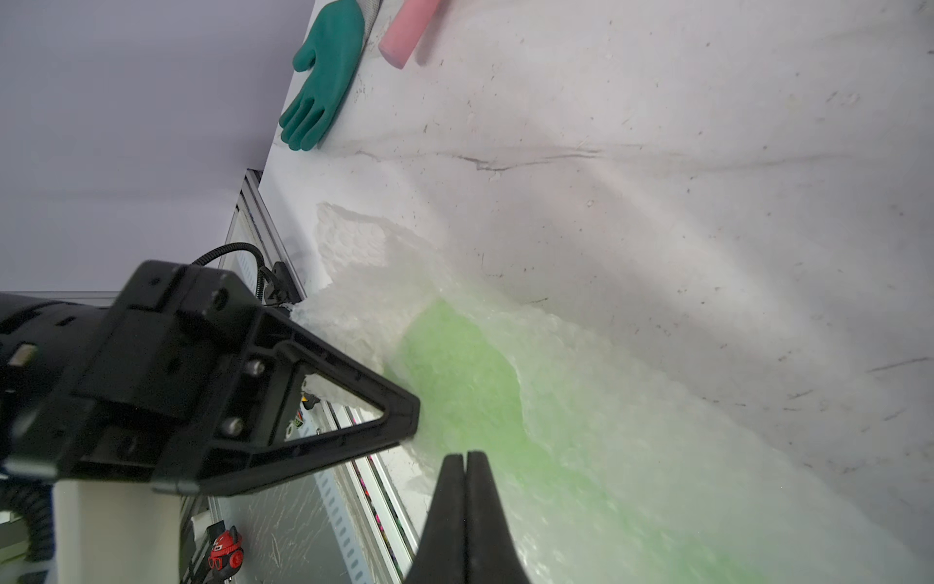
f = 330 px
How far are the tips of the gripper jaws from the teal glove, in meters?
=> 0.441 m
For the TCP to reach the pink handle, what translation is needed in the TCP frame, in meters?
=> Left by 0.045 m, up by 0.149 m, forward by 0.272 m
